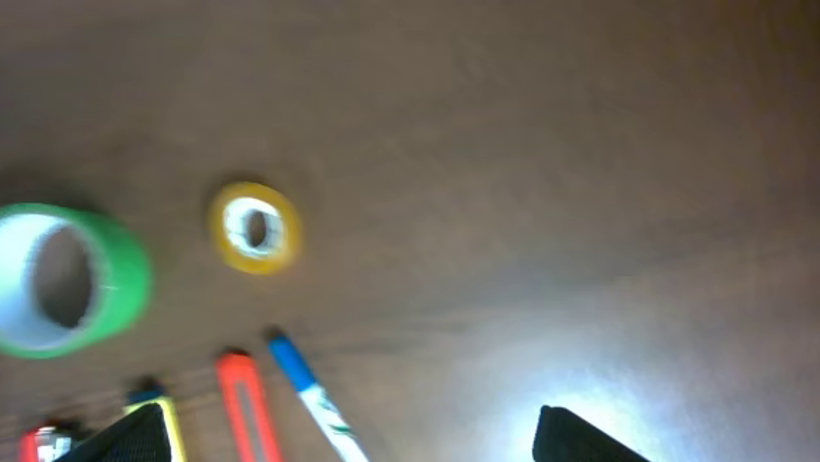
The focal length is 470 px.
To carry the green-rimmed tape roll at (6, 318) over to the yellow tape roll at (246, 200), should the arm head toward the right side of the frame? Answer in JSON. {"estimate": "yes"}
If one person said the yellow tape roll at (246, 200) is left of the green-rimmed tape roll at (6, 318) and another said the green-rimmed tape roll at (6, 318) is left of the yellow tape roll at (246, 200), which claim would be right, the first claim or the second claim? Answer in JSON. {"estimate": "the second claim"}
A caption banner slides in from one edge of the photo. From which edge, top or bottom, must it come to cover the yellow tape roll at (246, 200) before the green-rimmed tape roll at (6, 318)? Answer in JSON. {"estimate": "top"}
